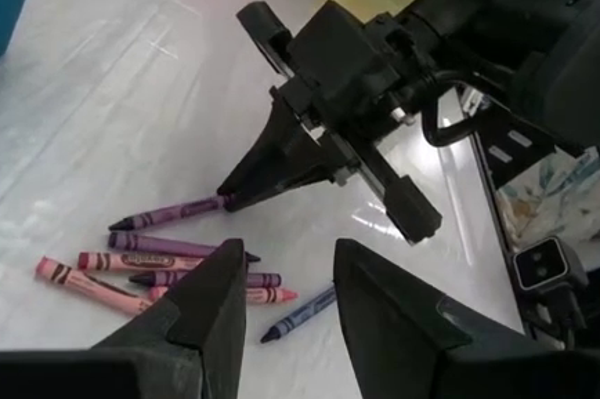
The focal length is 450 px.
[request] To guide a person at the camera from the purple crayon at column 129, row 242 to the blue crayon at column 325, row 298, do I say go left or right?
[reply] Right
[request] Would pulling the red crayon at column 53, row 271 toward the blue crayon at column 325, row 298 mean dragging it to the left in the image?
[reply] No
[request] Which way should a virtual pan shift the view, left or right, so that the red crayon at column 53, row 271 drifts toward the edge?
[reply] Right
